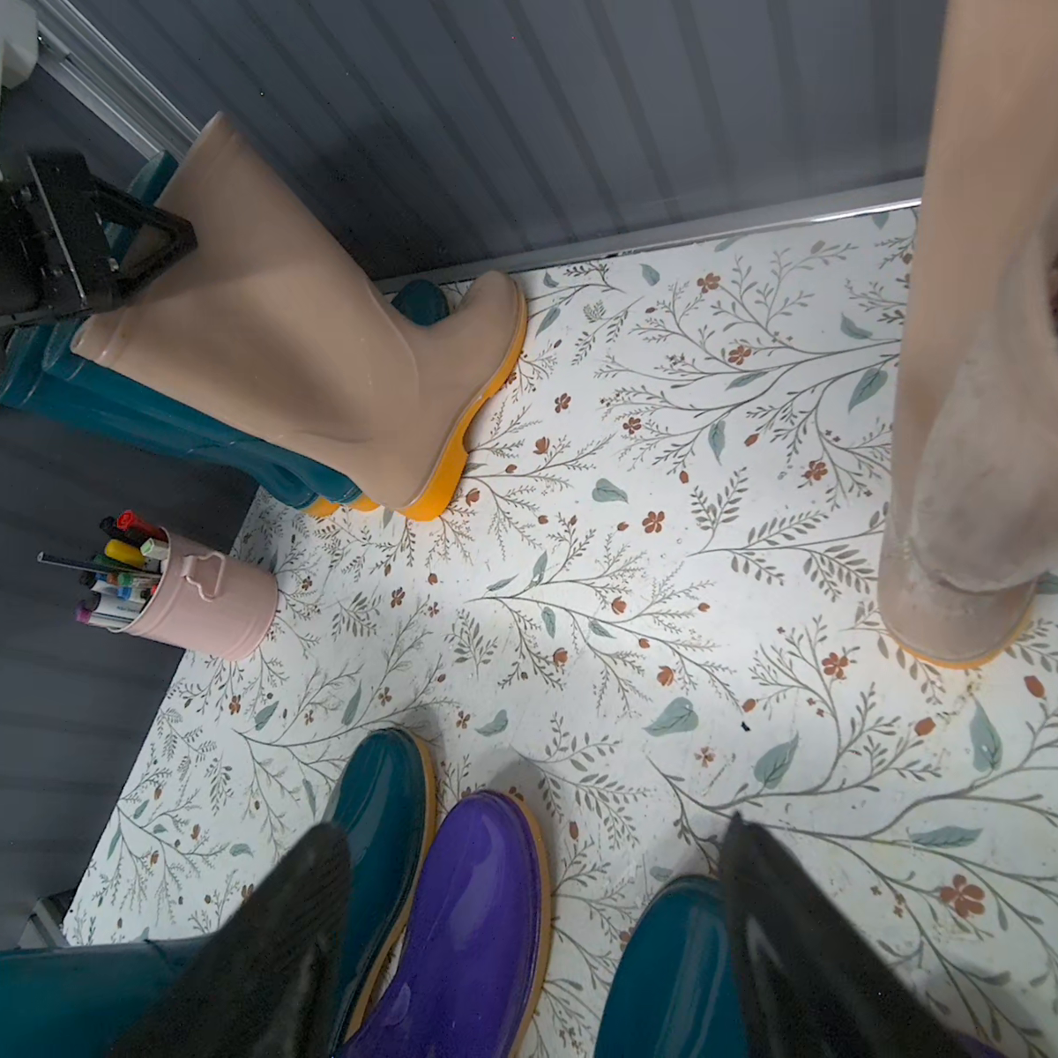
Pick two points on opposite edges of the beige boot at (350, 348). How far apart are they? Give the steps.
Real size ≈ 22.6 cm
Edge pixels: (189, 256), (471, 417)
Size in pixels = √((471 − 189)² + (417 − 256)²) = 325 px
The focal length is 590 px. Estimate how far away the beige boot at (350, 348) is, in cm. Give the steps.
Depth = focal length × real size / size in pixels = 590 × 22.6 / 325 = 41.0 cm
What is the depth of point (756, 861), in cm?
7.7
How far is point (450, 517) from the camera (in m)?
0.52
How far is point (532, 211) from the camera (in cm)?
59.0
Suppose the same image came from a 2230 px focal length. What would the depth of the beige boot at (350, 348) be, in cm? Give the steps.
Depth = focal length × real size / size in pixels = 2230 × 22.6 / 325 = 155.1 cm
